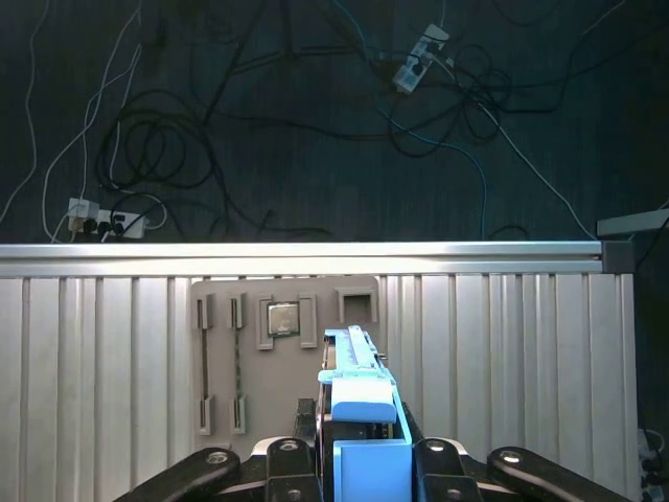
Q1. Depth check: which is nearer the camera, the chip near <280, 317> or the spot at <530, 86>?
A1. The chip near <280, 317>, it seems.

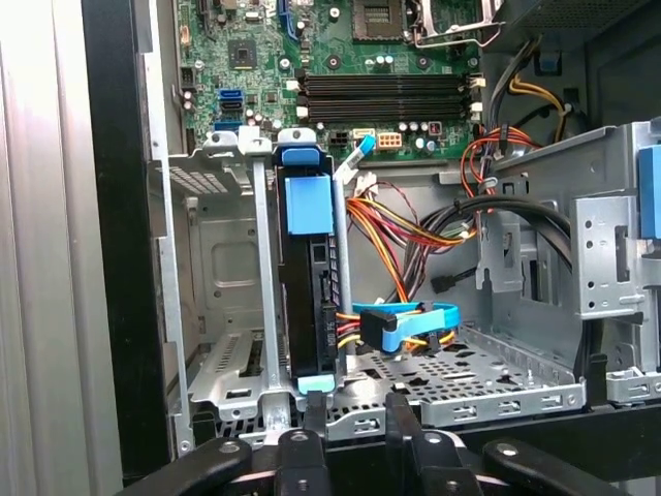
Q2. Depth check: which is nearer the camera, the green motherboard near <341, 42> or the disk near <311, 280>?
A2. The disk, it seems.

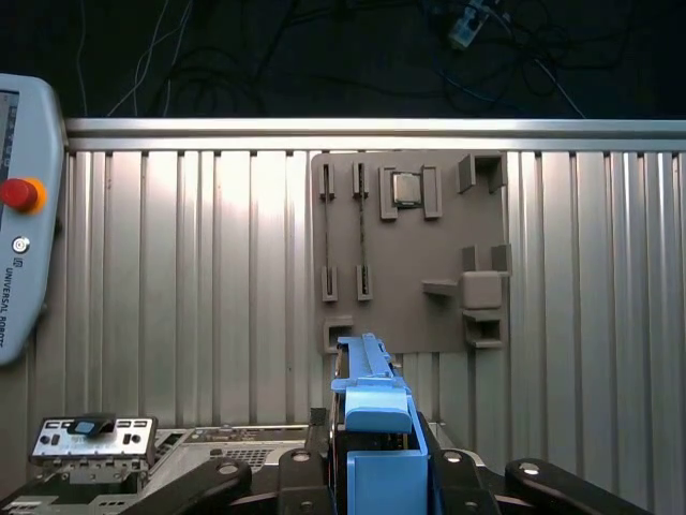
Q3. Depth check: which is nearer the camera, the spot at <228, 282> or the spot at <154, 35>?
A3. The spot at <228, 282>, it seems.

